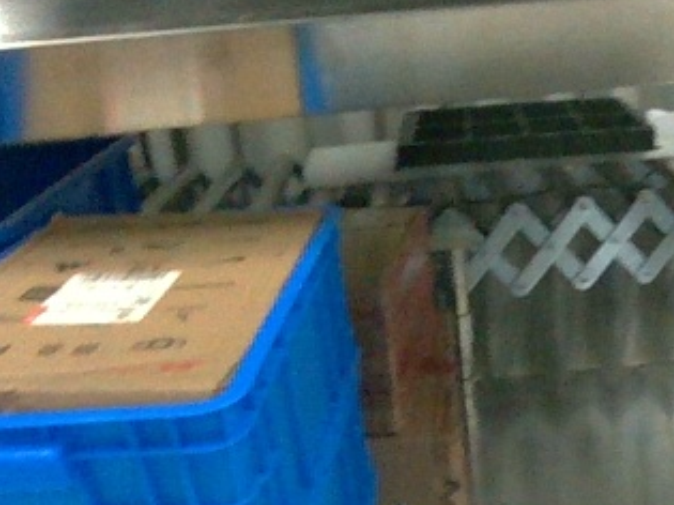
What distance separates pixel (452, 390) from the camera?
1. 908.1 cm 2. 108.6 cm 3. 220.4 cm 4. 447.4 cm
2.

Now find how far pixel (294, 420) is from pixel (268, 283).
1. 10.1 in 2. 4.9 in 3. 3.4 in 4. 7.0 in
2.

